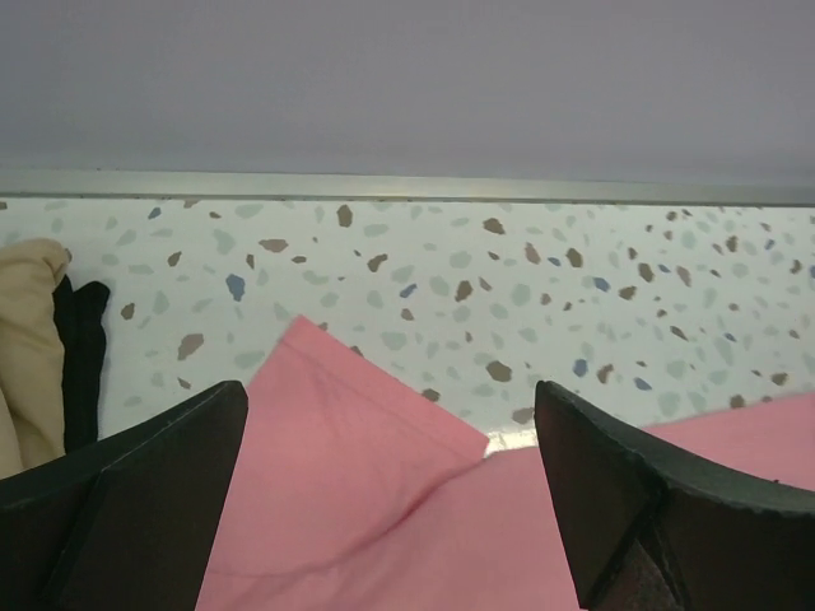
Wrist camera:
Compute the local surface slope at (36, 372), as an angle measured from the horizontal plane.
Roughly 33 degrees
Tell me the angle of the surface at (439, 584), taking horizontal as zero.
Roughly 1 degree
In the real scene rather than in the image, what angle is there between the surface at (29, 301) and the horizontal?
Roughly 23 degrees
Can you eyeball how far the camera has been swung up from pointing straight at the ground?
Roughly 23 degrees
